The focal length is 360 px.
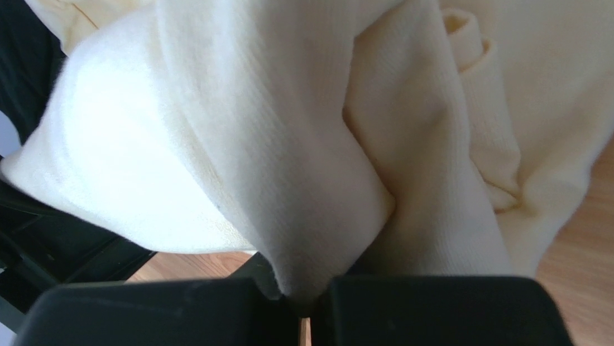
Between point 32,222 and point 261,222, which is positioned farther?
point 32,222

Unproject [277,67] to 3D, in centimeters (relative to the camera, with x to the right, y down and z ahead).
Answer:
(-0.5, -1.9, 6.7)

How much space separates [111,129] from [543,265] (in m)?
0.145

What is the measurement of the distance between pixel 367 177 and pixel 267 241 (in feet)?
0.090

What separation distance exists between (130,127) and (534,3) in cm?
11.6

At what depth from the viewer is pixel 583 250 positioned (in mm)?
102

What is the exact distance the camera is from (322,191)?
73 mm

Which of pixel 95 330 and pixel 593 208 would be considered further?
pixel 593 208

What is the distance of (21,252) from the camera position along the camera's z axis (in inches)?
7.61

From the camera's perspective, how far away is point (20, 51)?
30.5cm

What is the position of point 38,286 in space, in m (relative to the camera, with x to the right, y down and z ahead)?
(-0.149, 0.063, 0.198)

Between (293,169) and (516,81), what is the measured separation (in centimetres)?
6.7

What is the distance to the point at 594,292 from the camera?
0.342 ft

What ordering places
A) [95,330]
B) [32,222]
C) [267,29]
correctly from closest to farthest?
[95,330] → [267,29] → [32,222]

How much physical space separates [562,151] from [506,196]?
18 mm

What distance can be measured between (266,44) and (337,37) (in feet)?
0.049

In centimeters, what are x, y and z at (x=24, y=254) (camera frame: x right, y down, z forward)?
(-15.3, 4.4, 19.4)

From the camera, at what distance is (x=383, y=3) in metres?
0.076

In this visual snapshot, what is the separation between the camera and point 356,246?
0.080 meters

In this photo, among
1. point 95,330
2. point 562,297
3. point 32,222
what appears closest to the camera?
point 95,330

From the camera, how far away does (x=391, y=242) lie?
0.294 ft

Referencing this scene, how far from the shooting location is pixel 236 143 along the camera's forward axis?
7.1cm

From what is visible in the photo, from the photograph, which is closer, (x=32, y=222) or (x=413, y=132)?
(x=413, y=132)
